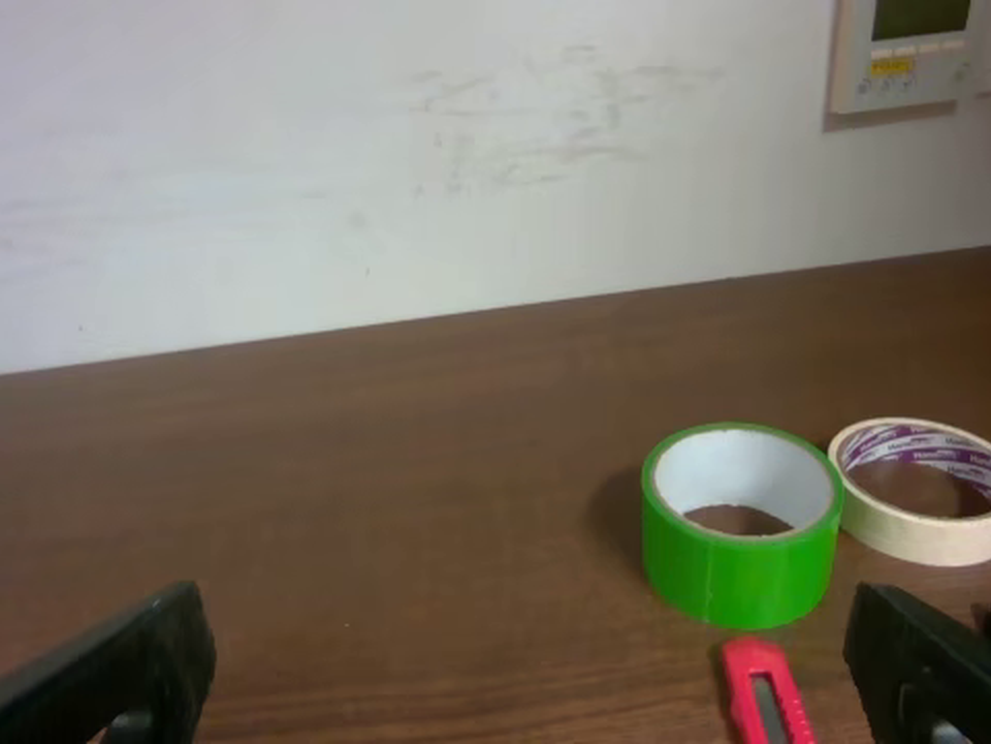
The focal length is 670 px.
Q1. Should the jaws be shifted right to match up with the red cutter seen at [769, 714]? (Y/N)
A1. Y

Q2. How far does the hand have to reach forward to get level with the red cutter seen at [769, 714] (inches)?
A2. 4.1

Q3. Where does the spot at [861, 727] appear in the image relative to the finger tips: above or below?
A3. below

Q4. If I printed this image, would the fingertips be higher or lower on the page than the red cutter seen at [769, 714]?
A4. higher

